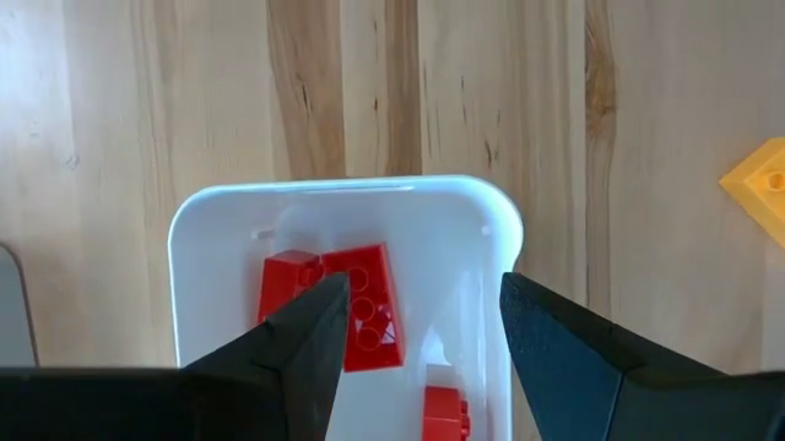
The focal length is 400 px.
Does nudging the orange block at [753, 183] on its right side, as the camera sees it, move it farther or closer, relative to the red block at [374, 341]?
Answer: closer
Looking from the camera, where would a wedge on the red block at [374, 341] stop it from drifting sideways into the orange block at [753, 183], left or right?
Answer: right
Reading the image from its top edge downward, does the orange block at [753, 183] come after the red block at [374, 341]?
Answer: no
